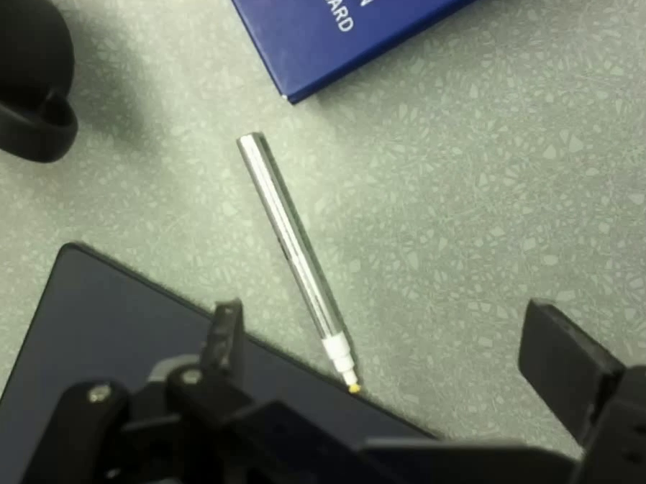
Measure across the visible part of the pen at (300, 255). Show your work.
Actual size ~ 12.9 cm
Opposite edges: (248, 134), (358, 391)
Size in the image = sqrt((358 - 248)**2 + (391 - 134)**2) = 280 px
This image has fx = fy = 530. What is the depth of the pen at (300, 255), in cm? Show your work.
Depth = focal length * actual size / size in the image = 530 * 12.9 / 280 = 24.4 cm
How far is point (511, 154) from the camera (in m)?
0.216
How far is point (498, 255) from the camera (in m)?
0.225
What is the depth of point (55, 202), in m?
0.274
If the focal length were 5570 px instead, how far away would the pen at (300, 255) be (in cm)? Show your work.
Depth = focal length * actual size / size in the image = 5570 * 12.9 / 280 = 256.6 cm
